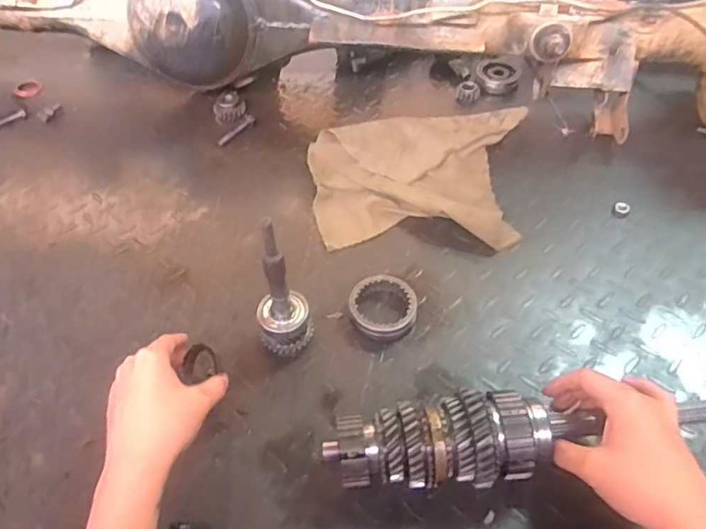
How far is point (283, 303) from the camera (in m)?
0.49
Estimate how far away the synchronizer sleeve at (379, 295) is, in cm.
56.7
